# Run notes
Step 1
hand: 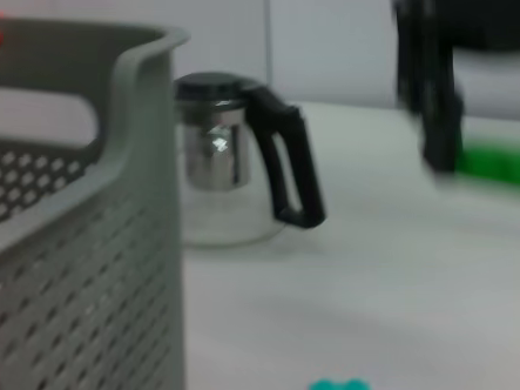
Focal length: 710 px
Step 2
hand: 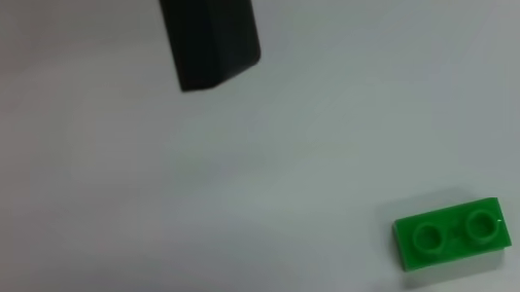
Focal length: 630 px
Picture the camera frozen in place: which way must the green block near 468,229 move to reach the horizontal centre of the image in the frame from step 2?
left
